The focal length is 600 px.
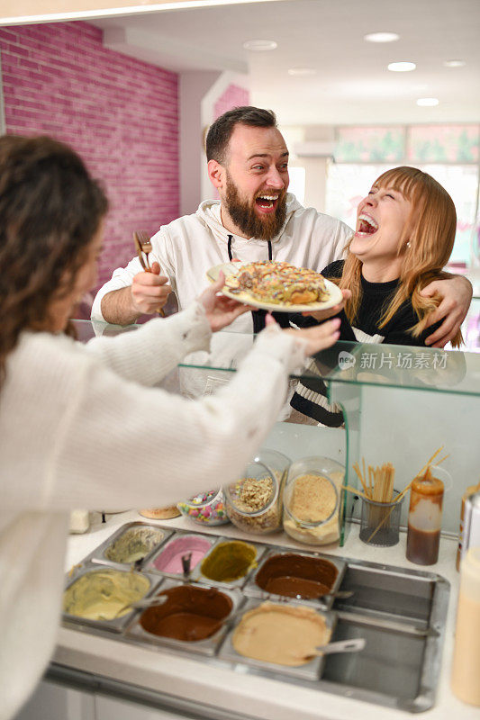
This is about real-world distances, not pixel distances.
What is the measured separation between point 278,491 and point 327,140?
29.0ft

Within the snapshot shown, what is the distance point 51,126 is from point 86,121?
1.41ft

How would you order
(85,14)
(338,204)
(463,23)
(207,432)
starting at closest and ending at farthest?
1. (207,432)
2. (85,14)
3. (463,23)
4. (338,204)

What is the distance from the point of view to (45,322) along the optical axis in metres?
0.75

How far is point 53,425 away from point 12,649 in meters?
0.33

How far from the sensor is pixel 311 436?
1.36 metres

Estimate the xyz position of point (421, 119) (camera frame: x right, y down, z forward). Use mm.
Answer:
(2614, -3479, 8719)

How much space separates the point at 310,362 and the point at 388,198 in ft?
1.91

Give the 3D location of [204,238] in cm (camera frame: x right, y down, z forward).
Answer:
(-12, -41, 206)

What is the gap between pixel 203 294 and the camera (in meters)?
1.19

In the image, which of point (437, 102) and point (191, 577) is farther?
point (437, 102)

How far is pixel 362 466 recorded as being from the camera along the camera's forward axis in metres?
1.32

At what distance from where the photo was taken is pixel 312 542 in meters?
1.23

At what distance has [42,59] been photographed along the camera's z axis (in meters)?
4.18

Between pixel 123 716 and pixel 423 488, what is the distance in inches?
25.9

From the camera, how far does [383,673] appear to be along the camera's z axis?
0.96m

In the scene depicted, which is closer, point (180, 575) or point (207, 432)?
point (207, 432)

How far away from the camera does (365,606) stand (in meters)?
1.10

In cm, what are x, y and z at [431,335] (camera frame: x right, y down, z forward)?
(45, -6, 142)

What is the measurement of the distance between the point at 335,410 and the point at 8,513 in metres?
0.76

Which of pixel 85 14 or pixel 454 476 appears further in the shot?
pixel 85 14

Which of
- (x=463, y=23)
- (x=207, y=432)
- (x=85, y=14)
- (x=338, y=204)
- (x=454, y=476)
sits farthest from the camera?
(x=338, y=204)

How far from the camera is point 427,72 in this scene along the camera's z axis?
18.1 ft
